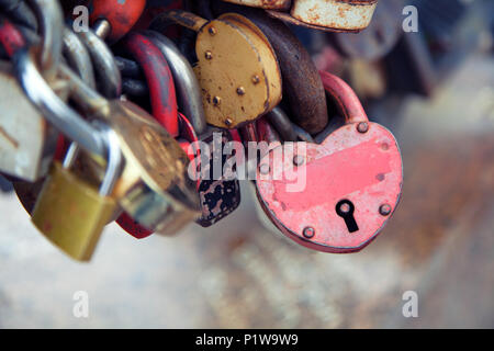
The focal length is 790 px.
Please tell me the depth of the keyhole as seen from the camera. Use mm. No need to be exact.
383 mm.
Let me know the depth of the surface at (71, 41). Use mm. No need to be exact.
332 mm.
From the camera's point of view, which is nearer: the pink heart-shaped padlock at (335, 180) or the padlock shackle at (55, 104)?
The padlock shackle.
